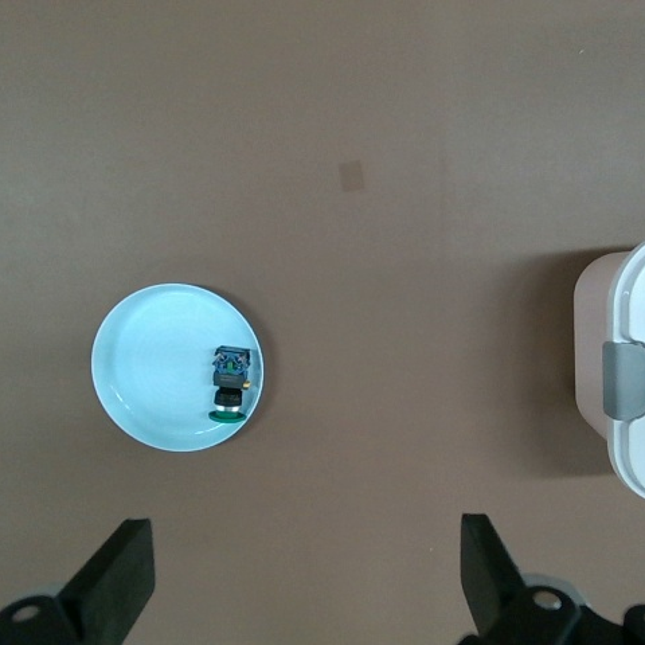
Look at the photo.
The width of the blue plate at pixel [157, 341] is 7 in.
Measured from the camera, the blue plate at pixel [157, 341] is 22 in away.
